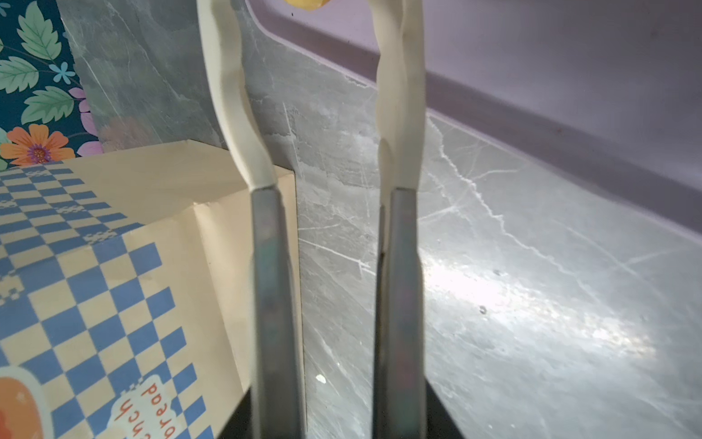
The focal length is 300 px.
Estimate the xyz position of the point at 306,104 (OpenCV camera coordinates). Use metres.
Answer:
(-0.028, -0.070, 0.191)

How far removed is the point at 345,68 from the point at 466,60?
62 millimetres

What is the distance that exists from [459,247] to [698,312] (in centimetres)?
8.4

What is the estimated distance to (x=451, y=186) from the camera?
153 millimetres

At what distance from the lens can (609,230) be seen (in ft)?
0.400

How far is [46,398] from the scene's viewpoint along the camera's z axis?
124 mm

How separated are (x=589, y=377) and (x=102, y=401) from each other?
223 mm

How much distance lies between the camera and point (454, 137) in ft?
0.474

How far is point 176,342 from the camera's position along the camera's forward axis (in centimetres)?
16.5

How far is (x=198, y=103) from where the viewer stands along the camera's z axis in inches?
10.54

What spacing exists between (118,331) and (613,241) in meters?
0.216

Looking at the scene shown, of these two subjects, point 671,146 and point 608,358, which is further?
point 608,358

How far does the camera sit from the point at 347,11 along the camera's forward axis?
152mm

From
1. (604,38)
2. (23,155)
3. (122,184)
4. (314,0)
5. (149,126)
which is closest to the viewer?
(604,38)

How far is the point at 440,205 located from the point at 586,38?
8.3 cm

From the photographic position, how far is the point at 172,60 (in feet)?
0.891

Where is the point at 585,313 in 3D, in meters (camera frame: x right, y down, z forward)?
(0.100, 0.038, 0.137)

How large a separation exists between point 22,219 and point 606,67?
25.8 centimetres

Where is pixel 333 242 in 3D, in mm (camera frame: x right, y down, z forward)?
(-12, 14, 218)

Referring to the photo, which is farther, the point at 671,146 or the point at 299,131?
the point at 299,131

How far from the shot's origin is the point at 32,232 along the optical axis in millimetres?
134

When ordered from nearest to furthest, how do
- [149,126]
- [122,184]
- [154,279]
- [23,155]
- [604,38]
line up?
[604,38]
[154,279]
[122,184]
[149,126]
[23,155]

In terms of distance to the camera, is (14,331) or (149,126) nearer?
(14,331)
